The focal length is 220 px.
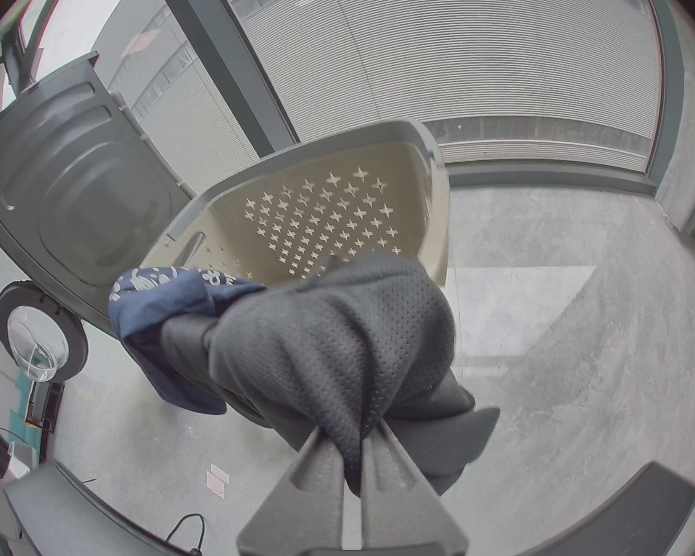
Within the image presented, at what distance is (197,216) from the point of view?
1.073 ft

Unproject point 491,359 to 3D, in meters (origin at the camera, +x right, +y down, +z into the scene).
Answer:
(0.269, 0.149, 0.343)

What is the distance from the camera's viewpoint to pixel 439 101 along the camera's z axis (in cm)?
52.8

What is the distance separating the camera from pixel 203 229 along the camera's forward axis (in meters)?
0.337

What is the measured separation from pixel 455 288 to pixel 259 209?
0.434m

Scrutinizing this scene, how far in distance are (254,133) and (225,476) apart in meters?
0.929

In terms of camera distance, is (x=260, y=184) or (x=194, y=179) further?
(x=194, y=179)

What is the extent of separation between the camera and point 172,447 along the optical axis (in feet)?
1.365

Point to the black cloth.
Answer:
(347,340)

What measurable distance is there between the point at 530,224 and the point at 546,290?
0.219 m

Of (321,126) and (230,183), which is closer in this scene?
(230,183)

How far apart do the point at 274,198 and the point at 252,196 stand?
0.042 m

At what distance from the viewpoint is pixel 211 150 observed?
750 mm

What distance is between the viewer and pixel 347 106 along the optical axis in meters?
0.595

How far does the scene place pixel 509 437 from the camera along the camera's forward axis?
250mm

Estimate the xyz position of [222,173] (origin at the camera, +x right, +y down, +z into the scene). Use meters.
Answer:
(-0.551, -0.470, 0.839)

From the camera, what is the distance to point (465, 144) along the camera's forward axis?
0.615m

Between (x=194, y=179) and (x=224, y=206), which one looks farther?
(x=194, y=179)
